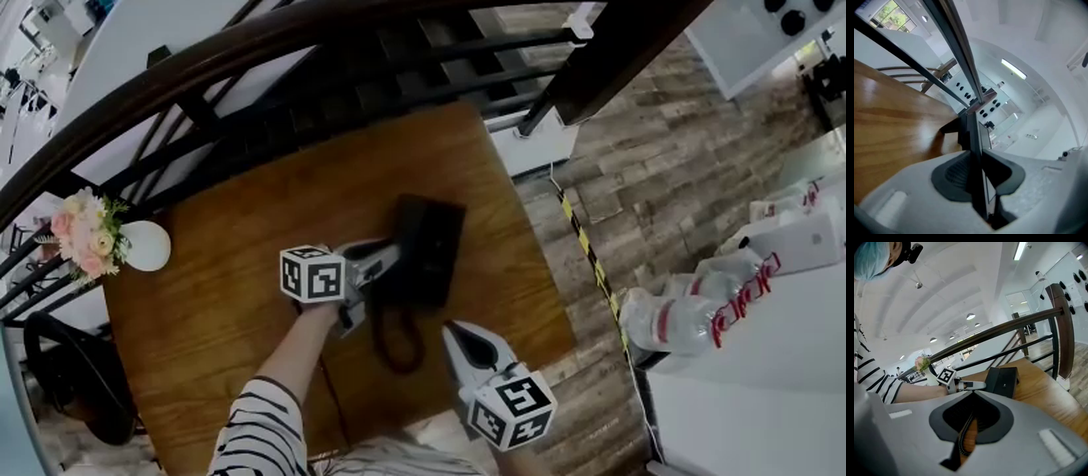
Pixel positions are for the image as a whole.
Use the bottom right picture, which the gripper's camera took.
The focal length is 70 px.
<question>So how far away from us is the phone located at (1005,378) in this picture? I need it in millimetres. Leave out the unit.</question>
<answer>241</answer>
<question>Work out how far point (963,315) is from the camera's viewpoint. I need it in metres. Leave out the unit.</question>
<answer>4.81</answer>
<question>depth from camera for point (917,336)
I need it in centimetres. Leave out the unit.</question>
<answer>466</answer>
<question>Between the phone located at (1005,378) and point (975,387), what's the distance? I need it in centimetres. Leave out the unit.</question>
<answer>12</answer>
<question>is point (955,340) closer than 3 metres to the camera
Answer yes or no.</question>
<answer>No.</answer>
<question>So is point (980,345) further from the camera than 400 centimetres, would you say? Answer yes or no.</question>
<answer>No.</answer>
